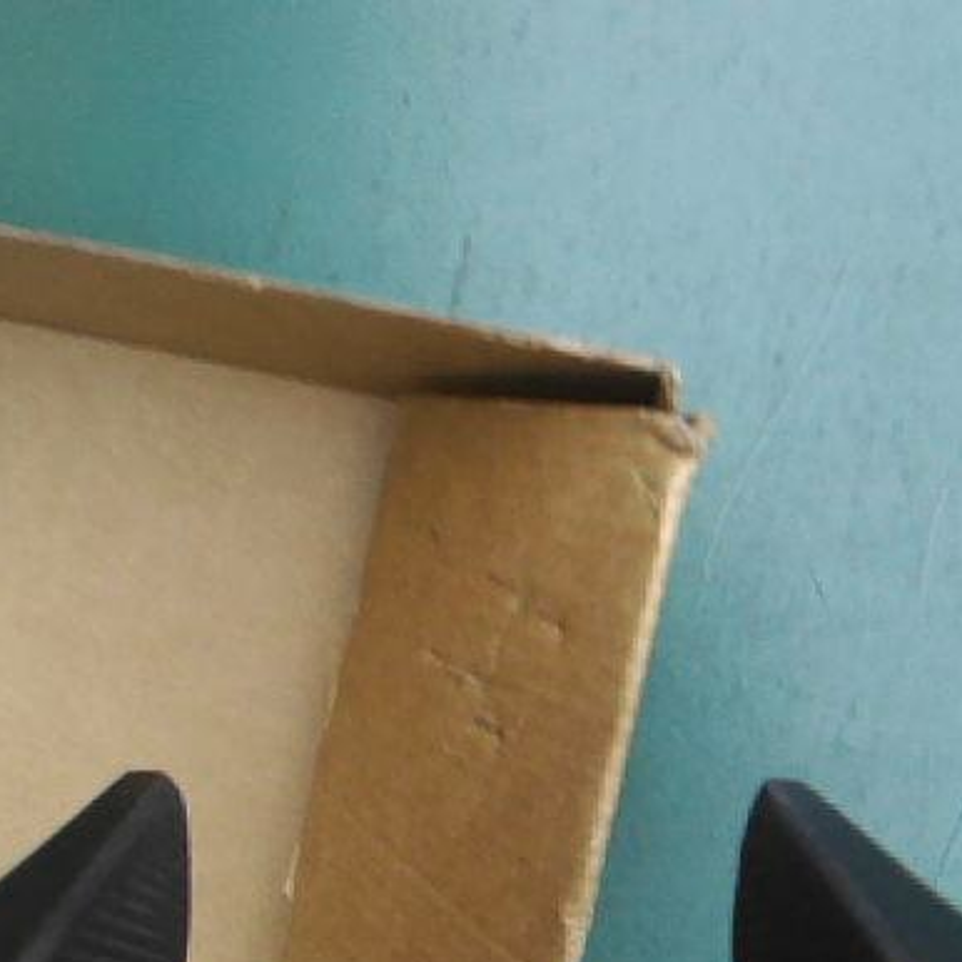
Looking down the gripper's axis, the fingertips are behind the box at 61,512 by 0.180 meters.
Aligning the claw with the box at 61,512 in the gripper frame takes 0.096 meters to the left and 0.026 meters down.
